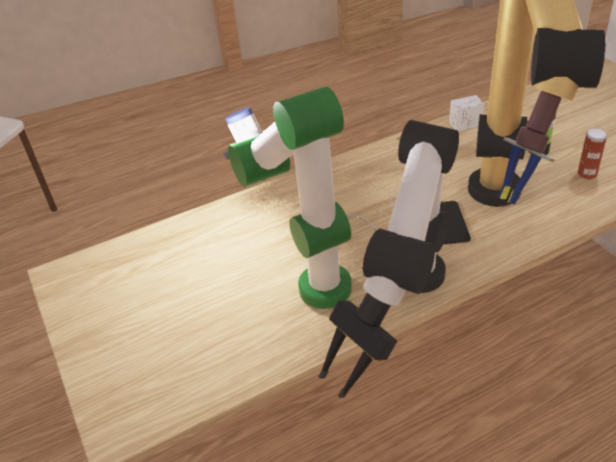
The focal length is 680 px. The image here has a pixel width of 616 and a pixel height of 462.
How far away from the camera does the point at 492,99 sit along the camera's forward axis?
1.598 m

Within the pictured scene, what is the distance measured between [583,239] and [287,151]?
81.9 centimetres

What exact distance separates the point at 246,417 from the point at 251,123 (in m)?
1.040

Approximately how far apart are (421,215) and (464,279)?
0.425 m

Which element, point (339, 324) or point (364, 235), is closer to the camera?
point (339, 324)

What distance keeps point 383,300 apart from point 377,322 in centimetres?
5.0

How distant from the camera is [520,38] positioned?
4.761 feet

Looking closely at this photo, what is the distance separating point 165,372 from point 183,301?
8.00 inches

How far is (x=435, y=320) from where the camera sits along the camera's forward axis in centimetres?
246.2

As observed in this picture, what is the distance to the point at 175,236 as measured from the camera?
1774mm

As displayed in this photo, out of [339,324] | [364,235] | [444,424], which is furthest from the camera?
[444,424]

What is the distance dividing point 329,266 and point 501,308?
3.981ft

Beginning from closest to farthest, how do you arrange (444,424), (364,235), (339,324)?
(339,324) < (364,235) < (444,424)

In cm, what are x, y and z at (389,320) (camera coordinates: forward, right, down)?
(149.9, 18.1, 19.8)

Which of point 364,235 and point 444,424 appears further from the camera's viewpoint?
point 444,424

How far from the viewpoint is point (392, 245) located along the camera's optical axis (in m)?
1.143

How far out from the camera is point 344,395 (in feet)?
4.003

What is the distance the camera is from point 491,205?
1.758 meters

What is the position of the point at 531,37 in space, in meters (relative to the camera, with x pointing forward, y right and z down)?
(1.461, 0.491, -0.425)

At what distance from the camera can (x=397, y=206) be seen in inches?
48.47

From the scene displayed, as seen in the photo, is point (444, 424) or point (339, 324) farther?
point (444, 424)

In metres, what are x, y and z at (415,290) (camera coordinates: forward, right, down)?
(1.136, 0.181, 0.100)

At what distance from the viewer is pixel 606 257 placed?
2.629 metres
